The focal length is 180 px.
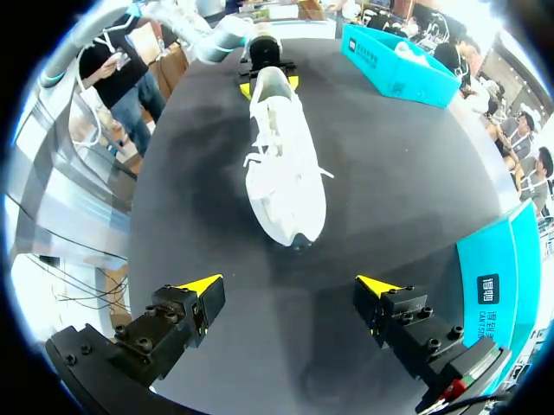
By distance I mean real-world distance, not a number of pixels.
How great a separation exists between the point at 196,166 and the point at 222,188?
0.082 m

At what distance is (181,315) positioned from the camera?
0.060 metres

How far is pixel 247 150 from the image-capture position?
31.6 centimetres

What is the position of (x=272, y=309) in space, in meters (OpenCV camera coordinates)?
(-0.024, 0.133, 0.225)

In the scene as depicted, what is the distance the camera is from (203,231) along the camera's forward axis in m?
0.266

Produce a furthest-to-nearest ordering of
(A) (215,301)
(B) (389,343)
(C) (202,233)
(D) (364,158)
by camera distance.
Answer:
(D) (364,158), (C) (202,233), (A) (215,301), (B) (389,343)

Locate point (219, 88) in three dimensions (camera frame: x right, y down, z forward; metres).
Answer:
(-0.202, -0.358, 0.407)

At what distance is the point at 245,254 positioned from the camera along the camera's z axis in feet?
0.829

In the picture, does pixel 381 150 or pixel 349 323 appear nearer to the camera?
pixel 349 323

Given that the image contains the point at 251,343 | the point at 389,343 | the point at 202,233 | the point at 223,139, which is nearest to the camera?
the point at 389,343

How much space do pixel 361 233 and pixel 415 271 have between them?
117 millimetres

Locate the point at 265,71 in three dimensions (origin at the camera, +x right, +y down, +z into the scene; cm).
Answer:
(-4.2, -24.4, 24.3)

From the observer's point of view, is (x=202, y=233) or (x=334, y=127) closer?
(x=202, y=233)

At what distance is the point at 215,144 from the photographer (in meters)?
0.327

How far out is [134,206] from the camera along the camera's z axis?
288 millimetres

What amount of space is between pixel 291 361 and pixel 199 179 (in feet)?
1.105

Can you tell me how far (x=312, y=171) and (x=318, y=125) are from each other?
0.167 m

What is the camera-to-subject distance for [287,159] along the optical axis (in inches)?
8.59

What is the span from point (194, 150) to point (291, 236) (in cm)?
27.7

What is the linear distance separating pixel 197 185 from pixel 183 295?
0.877 ft

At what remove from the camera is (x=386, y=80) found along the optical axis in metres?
0.338

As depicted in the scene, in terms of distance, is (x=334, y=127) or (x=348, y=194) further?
(x=334, y=127)

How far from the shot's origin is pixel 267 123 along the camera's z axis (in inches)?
9.05
